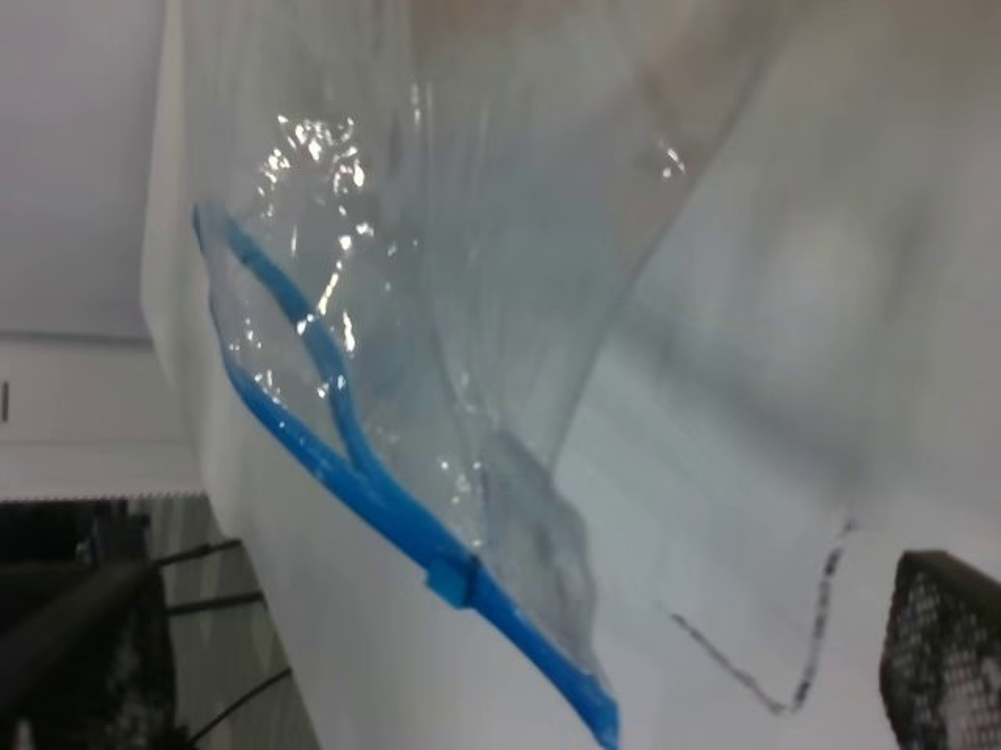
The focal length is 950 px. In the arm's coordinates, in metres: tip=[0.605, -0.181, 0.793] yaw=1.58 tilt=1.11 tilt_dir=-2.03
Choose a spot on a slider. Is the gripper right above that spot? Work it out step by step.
Slider: pixel (451, 583)
Going straight down, the gripper lands at: (854, 571)
Offset right in the image ≈ -0.055 m
Offset up in the image ≈ -0.007 m
Image right, in the arm's axes = (cos(yaw), sin(yaw)) = (cos(1.58), sin(1.58)) = (-0.009, 1.000)
Image up, in the arm's axes = (-sin(yaw), cos(yaw)) = (-1.000, -0.009)
Move = offset right × image right + offset up × image up = -0.055 × (-0.009, 1.000) + (-0.007) × (-1.000, -0.009) = (0.007, -0.055) m
New position = tip + move = (0.605, -0.181) + (0.007, -0.055) = (0.612, -0.236) m
Distance to move = √(0.007² + (-0.055)²) = 0.055 m
Lined up (within 0.02 m)? 0.055 ≥ 0.02, so no
